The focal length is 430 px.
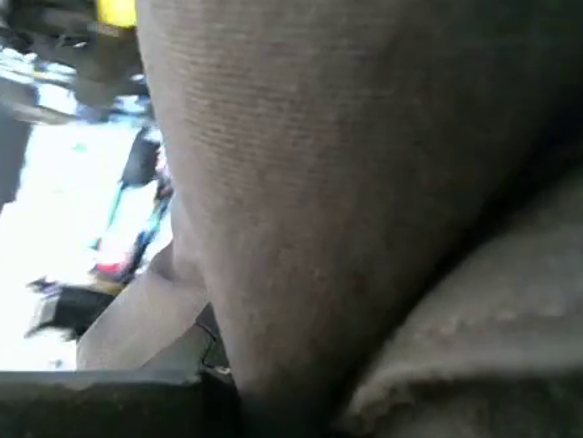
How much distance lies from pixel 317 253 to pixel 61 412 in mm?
36

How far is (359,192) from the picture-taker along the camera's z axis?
5.7cm

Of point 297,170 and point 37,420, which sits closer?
point 37,420

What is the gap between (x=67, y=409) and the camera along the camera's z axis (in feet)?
0.112

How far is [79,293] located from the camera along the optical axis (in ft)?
6.806

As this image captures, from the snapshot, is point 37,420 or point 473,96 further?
point 473,96

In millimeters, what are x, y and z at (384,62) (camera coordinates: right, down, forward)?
(11, -19, 52)

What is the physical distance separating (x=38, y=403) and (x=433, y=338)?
0.140 ft

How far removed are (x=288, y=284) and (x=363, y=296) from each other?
0.035 feet

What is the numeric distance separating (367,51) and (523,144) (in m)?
0.024

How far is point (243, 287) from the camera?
63 mm

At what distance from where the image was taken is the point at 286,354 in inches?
2.47

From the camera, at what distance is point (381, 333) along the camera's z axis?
0.062 metres

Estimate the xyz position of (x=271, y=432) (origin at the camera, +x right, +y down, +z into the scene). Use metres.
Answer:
(-0.003, 0.033, 0.065)

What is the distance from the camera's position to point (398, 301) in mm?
62

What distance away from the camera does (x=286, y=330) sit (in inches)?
2.46

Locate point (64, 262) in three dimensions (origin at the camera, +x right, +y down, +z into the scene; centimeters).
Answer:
(-140.4, 26.9, 249.6)

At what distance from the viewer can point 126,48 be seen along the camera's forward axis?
0.215 metres
